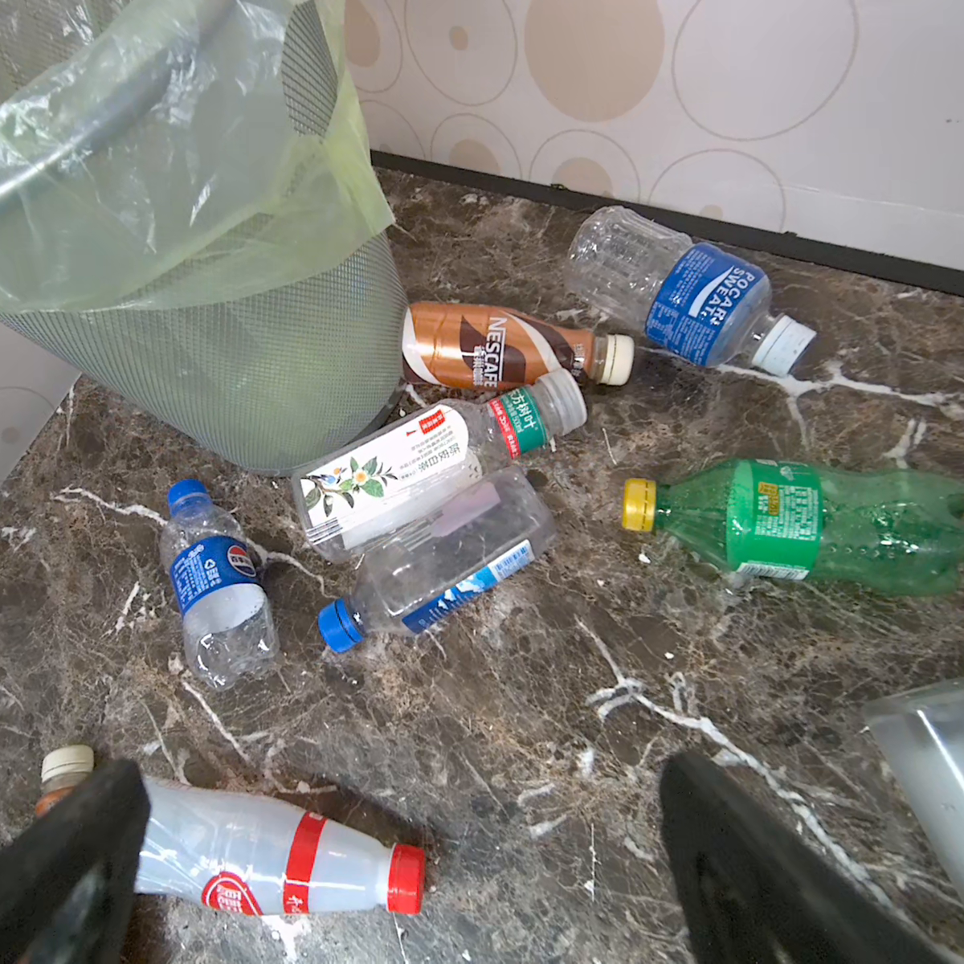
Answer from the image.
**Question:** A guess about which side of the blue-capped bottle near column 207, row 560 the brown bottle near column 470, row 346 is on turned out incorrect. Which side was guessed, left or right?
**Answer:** Left.

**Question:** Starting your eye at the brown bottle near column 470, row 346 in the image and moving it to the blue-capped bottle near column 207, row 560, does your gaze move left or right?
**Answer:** Left.

